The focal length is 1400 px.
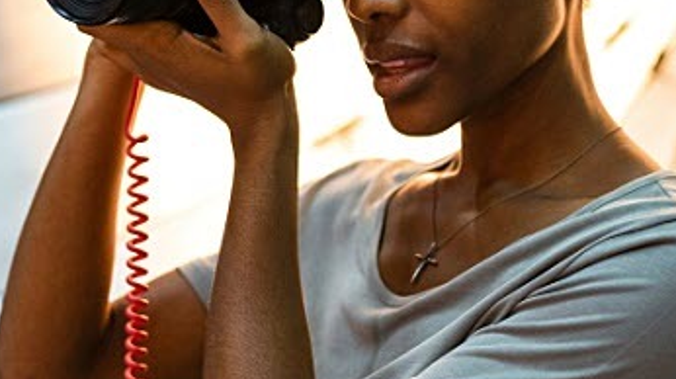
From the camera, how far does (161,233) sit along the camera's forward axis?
135 cm

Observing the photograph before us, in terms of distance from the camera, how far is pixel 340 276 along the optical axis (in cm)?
106

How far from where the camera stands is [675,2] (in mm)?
1179

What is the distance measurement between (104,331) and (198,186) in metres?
0.28

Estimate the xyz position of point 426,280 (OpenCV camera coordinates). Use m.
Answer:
(0.06, 0.07, 1.02)

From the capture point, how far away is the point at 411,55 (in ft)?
2.99

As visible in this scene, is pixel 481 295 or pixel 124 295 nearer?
pixel 481 295

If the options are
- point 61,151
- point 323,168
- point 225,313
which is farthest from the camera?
point 323,168

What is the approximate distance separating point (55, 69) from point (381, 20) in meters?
0.58

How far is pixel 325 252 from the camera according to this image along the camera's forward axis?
1.10 m

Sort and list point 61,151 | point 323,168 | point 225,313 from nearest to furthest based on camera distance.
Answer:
point 225,313 → point 61,151 → point 323,168

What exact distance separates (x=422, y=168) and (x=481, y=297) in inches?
8.9

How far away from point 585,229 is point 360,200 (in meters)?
0.27

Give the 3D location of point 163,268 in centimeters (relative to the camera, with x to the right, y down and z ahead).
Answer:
(-17, 8, 134)

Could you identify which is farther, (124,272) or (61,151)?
(124,272)

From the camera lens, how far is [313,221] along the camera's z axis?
1.13 metres

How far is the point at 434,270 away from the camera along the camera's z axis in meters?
1.02

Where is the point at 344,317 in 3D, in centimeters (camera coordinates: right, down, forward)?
(0, 9, 101)

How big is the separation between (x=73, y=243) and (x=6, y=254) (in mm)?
366

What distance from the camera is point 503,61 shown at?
92 centimetres

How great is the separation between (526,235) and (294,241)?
0.60 feet

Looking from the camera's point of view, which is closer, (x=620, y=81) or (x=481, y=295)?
(x=481, y=295)

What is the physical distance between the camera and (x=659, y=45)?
1.19 m
